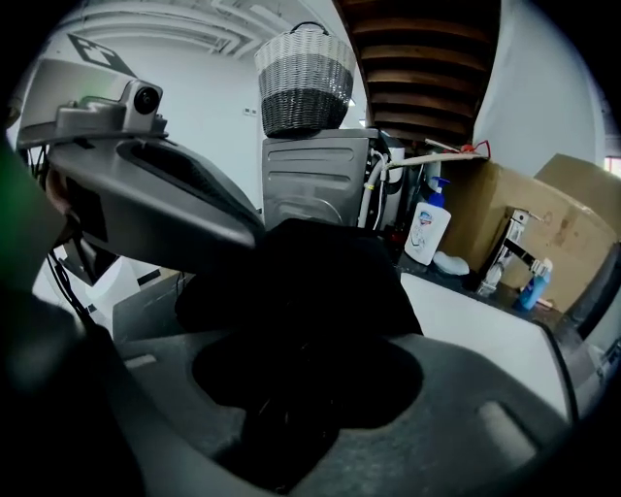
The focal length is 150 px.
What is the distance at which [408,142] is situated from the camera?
4.850 ft

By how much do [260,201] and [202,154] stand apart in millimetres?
1083

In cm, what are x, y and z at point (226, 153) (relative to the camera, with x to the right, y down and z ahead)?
(-98.7, -113.1, 150.6)

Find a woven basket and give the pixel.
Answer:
(306, 82)

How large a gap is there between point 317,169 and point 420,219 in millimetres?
402

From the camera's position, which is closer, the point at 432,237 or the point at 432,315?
the point at 432,315

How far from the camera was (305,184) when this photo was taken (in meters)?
0.570

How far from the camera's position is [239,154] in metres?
1.645

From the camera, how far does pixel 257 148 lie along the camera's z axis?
71.44 inches

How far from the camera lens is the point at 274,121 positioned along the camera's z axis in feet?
1.480

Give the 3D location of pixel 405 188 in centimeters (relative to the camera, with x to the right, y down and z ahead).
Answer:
(110.5, -64.0, 141.3)

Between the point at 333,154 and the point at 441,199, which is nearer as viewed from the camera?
the point at 441,199

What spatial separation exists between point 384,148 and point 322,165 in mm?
271

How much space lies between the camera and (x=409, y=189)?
1395 millimetres

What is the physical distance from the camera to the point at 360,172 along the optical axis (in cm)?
43.4

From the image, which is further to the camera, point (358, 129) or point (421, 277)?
point (358, 129)

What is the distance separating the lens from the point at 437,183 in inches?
8.24

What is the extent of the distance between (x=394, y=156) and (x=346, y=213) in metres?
0.916
